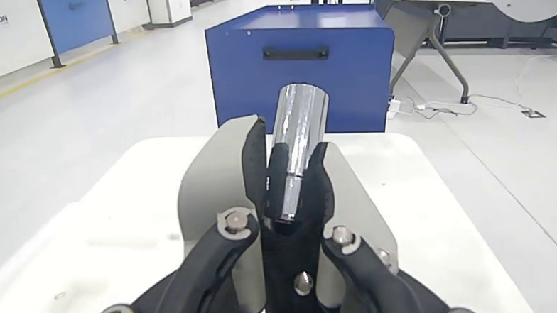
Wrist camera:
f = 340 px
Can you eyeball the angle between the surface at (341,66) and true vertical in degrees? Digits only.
2
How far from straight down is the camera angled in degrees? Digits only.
63
